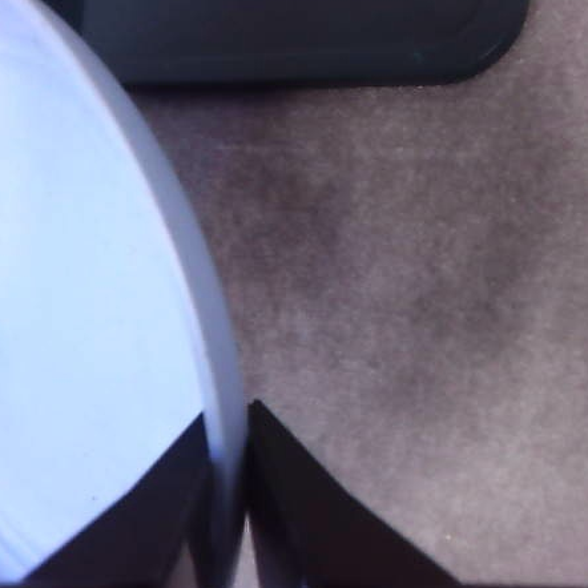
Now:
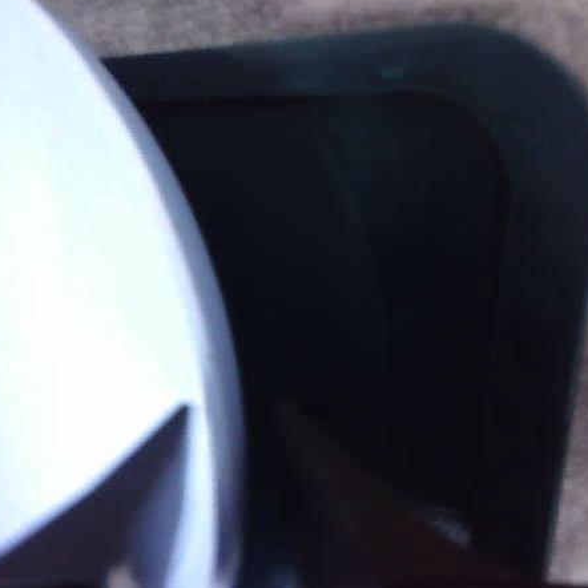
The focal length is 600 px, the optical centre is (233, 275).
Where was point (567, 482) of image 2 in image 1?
out of view
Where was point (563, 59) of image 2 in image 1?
out of view
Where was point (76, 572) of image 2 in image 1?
on the gripper
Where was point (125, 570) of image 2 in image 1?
on the gripper
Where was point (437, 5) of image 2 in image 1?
out of view
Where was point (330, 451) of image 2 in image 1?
on the gripper
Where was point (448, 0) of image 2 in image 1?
out of view
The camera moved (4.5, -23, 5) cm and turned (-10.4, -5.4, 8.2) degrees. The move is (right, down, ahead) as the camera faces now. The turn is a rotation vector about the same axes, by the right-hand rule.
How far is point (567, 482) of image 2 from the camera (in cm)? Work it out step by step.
Same point in image 1: out of view, so can't triangulate
Depth by eye ≈ 9.7 cm
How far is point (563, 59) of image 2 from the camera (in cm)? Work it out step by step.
Same point in image 1: out of view, so can't triangulate
Depth by eye ≈ 8.8 cm
